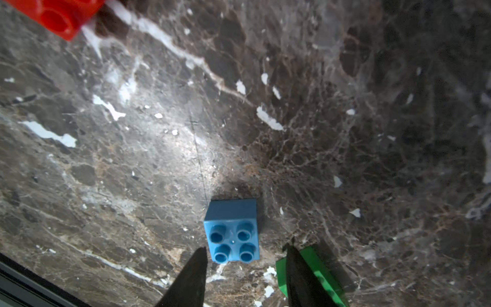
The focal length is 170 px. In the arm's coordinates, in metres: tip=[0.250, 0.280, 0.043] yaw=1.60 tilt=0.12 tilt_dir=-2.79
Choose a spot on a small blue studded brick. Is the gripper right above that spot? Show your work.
Small blue studded brick: at (231, 231)
Spot straight below the gripper: (244, 242)
Gap right in the picture ≈ -0.008 m
Gap up in the picture ≈ 0.006 m
Picture right, in the arm's axes = (cos(yaw), sin(yaw)) = (cos(1.60), sin(1.60)) = (-0.029, 1.000)
Picture up, in the arm's axes = (-sin(yaw), cos(yaw)) = (-1.000, -0.029)
Move = gap right × picture right + gap up × picture up = -0.008 × (-0.029, 1.000) + 0.006 × (-1.000, -0.029) = (-0.006, -0.008) m
Goal = tip + move = (0.250, 0.280) + (-0.006, -0.008) = (0.244, 0.272) m
Length of the move = √((-0.006)² + (-0.008)²) = 0.010 m
Lined up (within 0.02 m)? 0.010 < 0.02, so yes
